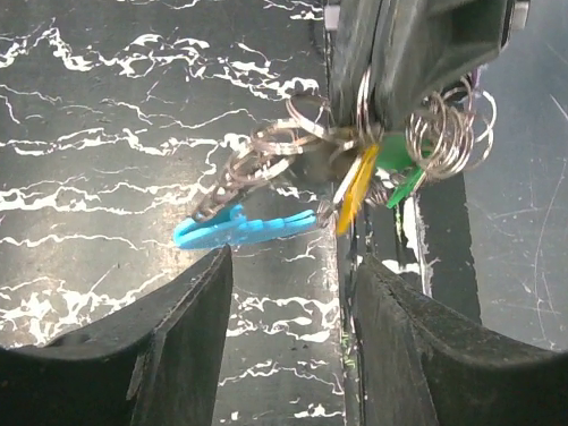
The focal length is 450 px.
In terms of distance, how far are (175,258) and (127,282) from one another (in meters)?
0.047

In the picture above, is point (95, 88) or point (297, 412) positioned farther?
point (95, 88)

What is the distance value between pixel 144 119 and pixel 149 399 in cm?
41.5

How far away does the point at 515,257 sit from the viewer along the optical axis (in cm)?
44.0

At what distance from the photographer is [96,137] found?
1.442 feet

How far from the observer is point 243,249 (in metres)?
0.421

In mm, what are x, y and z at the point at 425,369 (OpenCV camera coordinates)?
(22, 24, 68)

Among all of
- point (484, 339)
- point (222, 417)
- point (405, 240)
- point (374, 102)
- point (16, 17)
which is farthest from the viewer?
point (16, 17)

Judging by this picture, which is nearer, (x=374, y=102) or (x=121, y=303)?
(x=374, y=102)

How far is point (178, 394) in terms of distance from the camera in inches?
3.43

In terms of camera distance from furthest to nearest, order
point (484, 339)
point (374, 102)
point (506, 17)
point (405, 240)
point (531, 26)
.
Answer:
point (531, 26) > point (405, 240) > point (506, 17) > point (374, 102) > point (484, 339)

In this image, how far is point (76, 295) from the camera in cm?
40.2

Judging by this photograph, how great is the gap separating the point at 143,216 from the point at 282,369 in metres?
0.191

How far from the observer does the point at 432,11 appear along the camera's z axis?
12.0 centimetres

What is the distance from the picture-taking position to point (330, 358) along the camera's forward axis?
1.324 feet

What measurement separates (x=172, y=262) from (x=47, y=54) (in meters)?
0.257

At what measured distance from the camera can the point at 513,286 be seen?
432mm

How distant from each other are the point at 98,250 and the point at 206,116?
0.550ft

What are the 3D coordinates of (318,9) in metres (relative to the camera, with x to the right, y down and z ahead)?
(0.038, -0.230, 0.495)

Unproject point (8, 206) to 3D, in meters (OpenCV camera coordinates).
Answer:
(-0.257, -0.006, 0.417)

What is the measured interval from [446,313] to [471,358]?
3.2cm

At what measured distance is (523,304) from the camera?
1.406 feet
